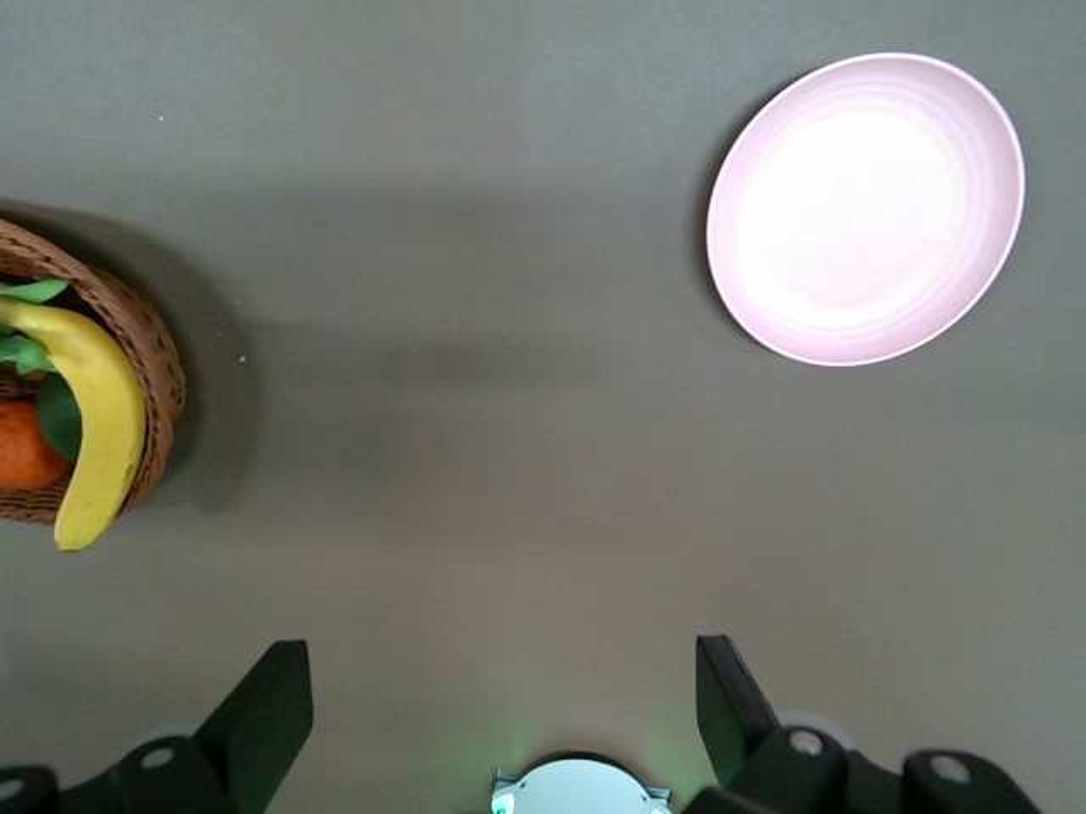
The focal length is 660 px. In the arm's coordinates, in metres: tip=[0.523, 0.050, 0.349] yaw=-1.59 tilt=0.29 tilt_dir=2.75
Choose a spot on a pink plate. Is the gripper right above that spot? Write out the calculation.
Pink plate: pixel (866, 207)
Spot straight below the gripper: (577, 313)
Error right in the image ≈ 0.194 m
Error up in the image ≈ 0.076 m
Image right, in the arm's axes = (cos(yaw), sin(yaw)) = (cos(-1.59), sin(-1.59)) = (-0.019, -1.000)
Image up, in the arm's axes = (-sin(yaw), cos(yaw)) = (1.000, -0.019)
Move = error right · image right + error up · image up = 0.194 · (-0.019, -1.000) + 0.076 · (1.000, -0.019) = (0.072, -0.195) m
Goal = tip + move = (0.523, 0.050) + (0.072, -0.195) = (0.595, -0.145) m
Distance to move = √(0.072² + (-0.195)²) = 0.208 m
Lined up (within 0.02 m)? 0.208 ≥ 0.02, so no
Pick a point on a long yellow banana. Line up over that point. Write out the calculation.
Long yellow banana: pixel (85, 355)
Spot straight below the gripper: (577, 313)
Error right in the image ≈ -0.318 m
Error up in the image ≈ -0.007 m
Image right, in the arm's axes = (cos(yaw), sin(yaw)) = (cos(-1.59), sin(-1.59)) = (-0.019, -1.000)
Image up, in the arm's axes = (-sin(yaw), cos(yaw)) = (1.000, -0.019)
Move = error right · image right + error up · image up = -0.318 · (-0.019, -1.000) + (-0.007) · (1.000, -0.019) = (-0.001, 0.318) m
Goal = tip + move = (0.523, 0.050) + (-0.001, 0.318) = (0.522, 0.368) m
Distance to move = √((-0.001)² + 0.318²) = 0.318 m
Already lined up (within 0.02 m)? 0.318 ≥ 0.02, so no
